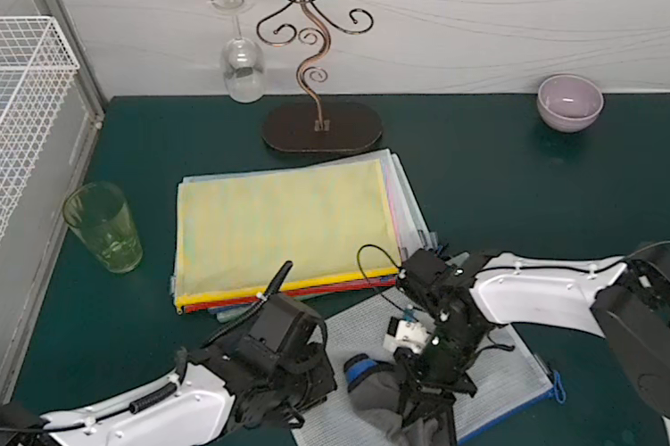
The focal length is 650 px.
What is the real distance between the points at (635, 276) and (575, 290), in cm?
5.3
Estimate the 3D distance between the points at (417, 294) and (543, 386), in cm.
24.2
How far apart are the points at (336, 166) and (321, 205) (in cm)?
8.1
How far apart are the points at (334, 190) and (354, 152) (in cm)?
8.3
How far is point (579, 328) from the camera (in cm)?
60.1
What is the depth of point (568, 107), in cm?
119.8
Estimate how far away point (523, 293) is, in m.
0.640
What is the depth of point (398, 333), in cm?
88.1
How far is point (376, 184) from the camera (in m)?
1.113
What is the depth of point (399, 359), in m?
0.816
